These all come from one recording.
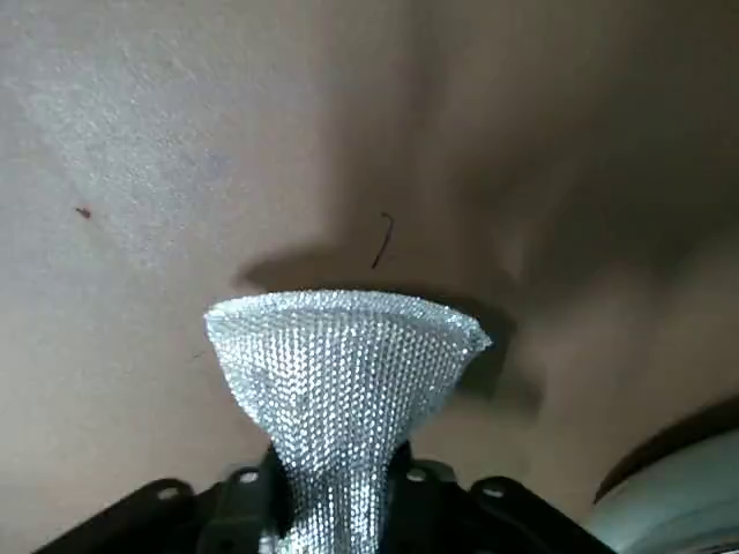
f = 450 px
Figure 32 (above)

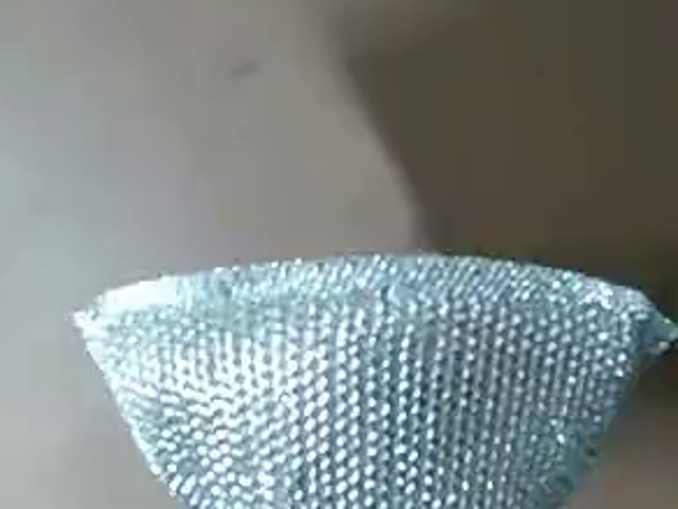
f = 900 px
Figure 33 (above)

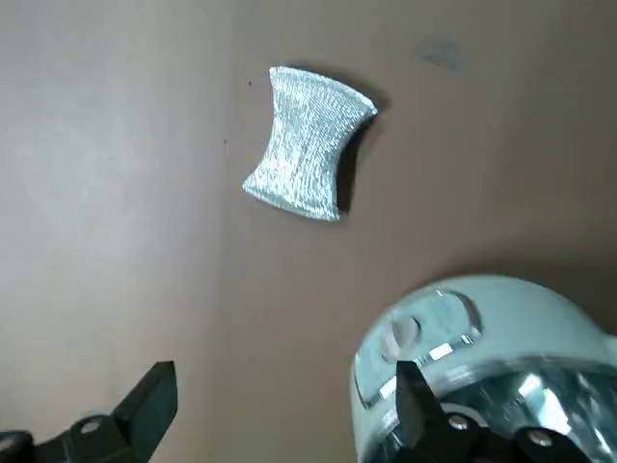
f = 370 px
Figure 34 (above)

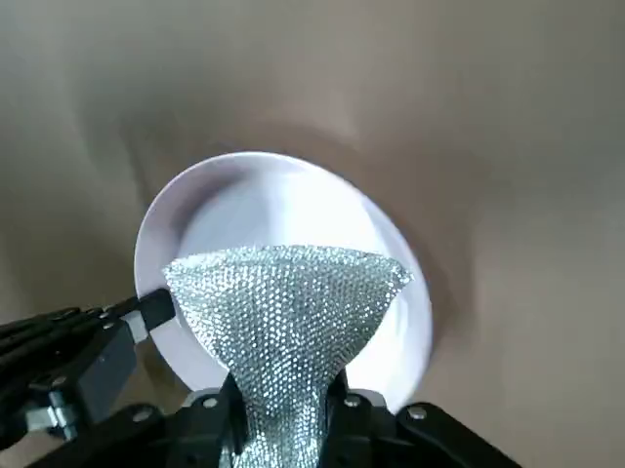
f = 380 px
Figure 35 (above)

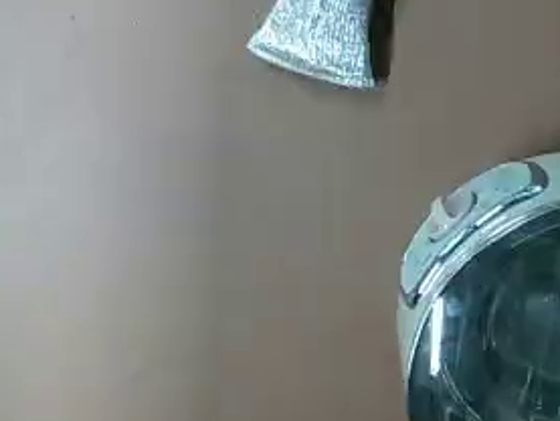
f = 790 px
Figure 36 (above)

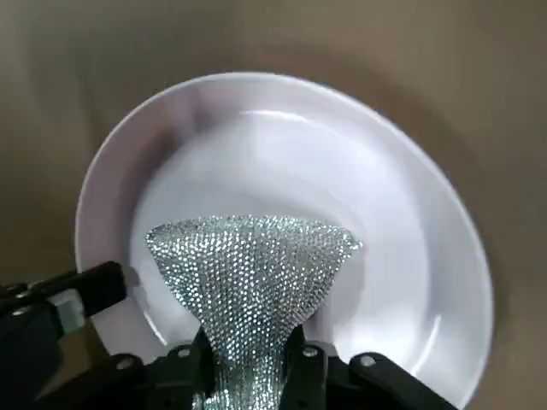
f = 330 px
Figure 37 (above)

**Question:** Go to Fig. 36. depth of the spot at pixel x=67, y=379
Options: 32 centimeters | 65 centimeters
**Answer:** 65 centimeters

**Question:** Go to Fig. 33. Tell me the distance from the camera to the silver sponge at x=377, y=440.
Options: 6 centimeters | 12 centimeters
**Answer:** 12 centimeters

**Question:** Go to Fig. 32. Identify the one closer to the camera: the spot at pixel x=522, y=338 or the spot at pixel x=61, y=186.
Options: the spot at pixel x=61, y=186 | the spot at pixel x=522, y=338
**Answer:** the spot at pixel x=61, y=186

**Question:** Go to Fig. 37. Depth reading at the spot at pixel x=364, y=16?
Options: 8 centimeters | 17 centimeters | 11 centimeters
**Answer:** 11 centimeters

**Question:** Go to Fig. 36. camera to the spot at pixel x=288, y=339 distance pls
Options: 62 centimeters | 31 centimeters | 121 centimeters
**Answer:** 62 centimeters

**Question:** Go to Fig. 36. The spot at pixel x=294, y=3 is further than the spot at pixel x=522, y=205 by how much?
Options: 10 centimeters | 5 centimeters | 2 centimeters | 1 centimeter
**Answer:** 10 centimeters

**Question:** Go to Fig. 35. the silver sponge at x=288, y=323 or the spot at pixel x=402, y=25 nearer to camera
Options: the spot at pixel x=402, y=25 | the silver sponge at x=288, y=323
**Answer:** the silver sponge at x=288, y=323

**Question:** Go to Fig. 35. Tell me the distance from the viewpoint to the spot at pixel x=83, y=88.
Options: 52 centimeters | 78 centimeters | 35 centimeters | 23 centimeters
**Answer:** 23 centimeters

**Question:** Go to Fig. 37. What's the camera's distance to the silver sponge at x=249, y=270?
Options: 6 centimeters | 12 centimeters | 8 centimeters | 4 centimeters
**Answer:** 12 centimeters

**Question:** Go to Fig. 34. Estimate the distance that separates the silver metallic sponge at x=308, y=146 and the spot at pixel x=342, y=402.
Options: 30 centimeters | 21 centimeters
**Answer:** 30 centimeters

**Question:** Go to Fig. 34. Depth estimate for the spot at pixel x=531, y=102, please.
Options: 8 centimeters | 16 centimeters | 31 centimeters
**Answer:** 31 centimeters

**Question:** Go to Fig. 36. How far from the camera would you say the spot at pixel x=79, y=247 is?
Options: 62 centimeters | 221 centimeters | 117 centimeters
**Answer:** 62 centimeters

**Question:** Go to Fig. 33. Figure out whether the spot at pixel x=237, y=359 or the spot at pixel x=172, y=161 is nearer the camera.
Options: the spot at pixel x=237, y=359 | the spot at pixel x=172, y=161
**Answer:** the spot at pixel x=237, y=359

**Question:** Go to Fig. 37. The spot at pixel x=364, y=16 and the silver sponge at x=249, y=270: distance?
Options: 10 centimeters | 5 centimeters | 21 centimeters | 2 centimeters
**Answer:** 10 centimeters

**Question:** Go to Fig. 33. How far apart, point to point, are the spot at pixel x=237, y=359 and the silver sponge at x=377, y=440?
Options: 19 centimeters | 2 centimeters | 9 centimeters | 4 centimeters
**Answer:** 2 centimeters

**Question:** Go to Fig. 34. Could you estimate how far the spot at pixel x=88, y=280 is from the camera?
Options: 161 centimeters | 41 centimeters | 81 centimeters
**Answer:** 41 centimeters

